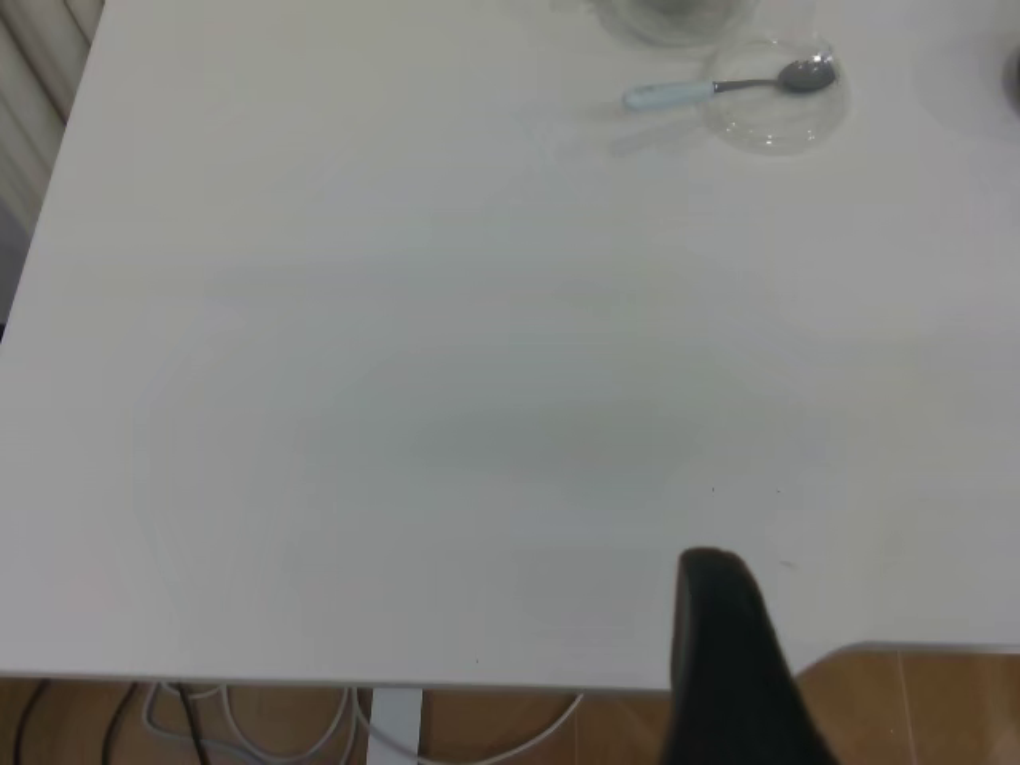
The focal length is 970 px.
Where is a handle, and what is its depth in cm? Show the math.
Location: (671, 94)
Endpoints: (623, 100), (715, 90)
Apparent span = sqrt((715 - 623)^2 + (100 - 90)^2) = 93 px
True span ≈ 5.5 cm
Distance = focal length * true span / apparent span = 970 * 5.5 / 93 = 57.4 cm
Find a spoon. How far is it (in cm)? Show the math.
Location: (808, 75)
Endpoints: (627, 107), (834, 69)
Apparent span = sqrt((834 - 627)^2 + (107 - 69)^2) = 210 px
True span ≈ 12.5 cm
Distance = focal length * true span / apparent span = 970 * 12.5 / 210 = 57.7 cm
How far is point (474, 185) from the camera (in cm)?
56.2
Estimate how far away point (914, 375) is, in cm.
50.0
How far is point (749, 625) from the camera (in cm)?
10.2
